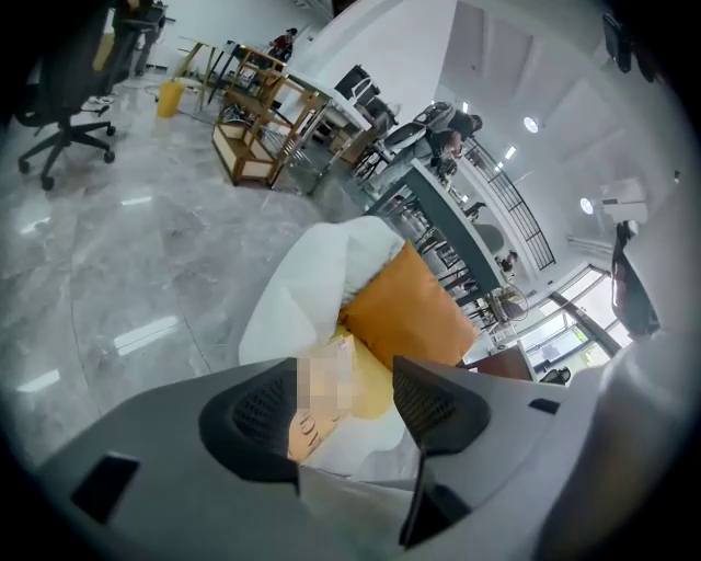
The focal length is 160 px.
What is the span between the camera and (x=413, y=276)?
0.549 m

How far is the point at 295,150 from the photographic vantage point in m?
0.948

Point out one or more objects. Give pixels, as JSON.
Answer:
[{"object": "book", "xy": [309, 428]}]

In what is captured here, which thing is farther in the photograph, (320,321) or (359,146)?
(359,146)

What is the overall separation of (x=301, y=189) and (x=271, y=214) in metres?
0.627

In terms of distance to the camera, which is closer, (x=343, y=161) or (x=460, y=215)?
(x=460, y=215)

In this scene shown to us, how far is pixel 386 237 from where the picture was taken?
584mm

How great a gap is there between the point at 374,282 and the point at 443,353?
0.378m

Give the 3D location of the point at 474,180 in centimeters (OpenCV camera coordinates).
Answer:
(428.8, -334.2, 443.6)

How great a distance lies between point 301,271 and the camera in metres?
0.341

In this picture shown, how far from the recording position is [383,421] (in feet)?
1.529

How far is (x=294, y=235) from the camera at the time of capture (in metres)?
1.027

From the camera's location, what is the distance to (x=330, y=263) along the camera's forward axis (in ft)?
1.341

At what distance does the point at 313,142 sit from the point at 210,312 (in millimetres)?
2174

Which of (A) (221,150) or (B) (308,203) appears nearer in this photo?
(A) (221,150)

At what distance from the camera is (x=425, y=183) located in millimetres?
680

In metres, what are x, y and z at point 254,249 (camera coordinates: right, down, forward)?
(-0.478, -0.141, 0.764)

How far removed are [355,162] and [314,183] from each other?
129.7 centimetres
